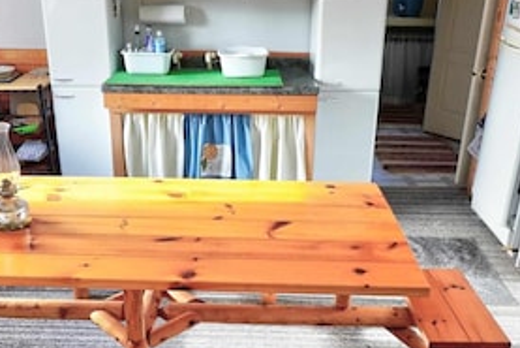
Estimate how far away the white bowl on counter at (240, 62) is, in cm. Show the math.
Opposite edges: (218, 62), (267, 62)
Physical size ≈ 29.7 cm
Apparent size = 267 − 218 = 49 px
Focal length ≈ 590 px
Depth = focal length × physical size ÷ apparent size = 590 × 29.7 ÷ 49 = 357.6 cm
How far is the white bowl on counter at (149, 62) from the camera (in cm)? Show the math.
Opposite edges: (123, 61), (171, 63)
Physical size ≈ 30.4 cm
Apparent size = √((171 − 123)² + (63 − 61)²) = 48 px
Depth = focal length × physical size ÷ apparent size = 590 × 30.4 ÷ 48 = 373.7 cm
